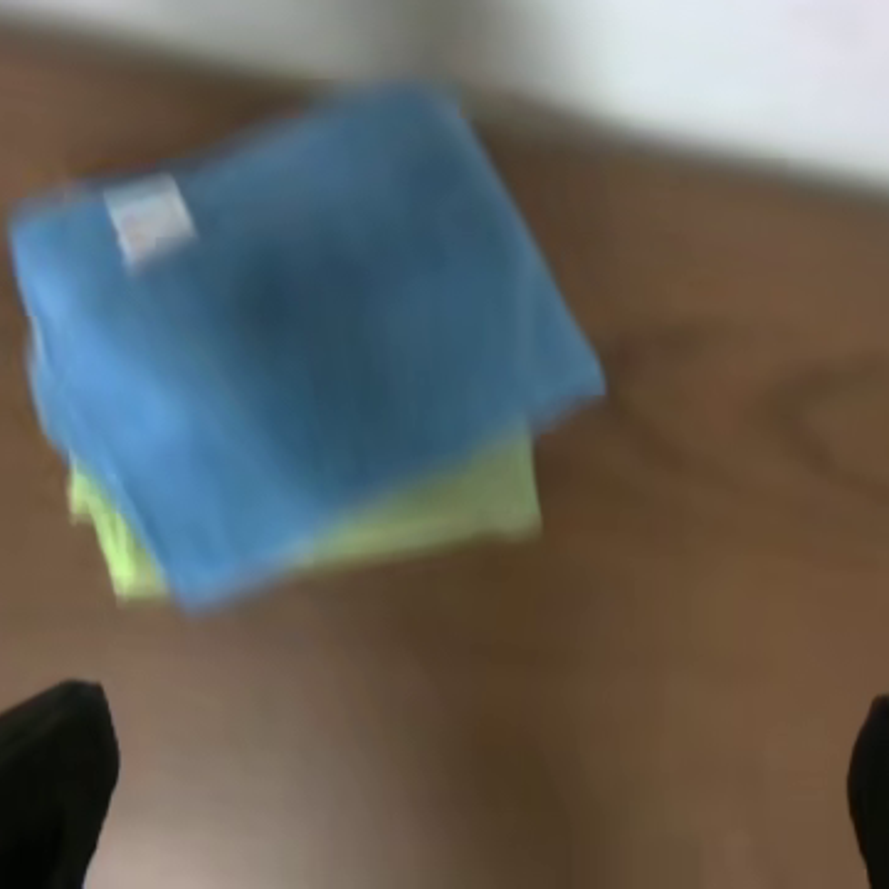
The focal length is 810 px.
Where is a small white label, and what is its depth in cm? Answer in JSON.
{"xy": [144, 228], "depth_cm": 22.4}
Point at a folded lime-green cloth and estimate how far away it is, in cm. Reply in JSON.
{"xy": [423, 514], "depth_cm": 27.4}
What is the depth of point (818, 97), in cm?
35.1
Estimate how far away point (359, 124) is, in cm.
24.3
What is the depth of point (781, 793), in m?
0.311
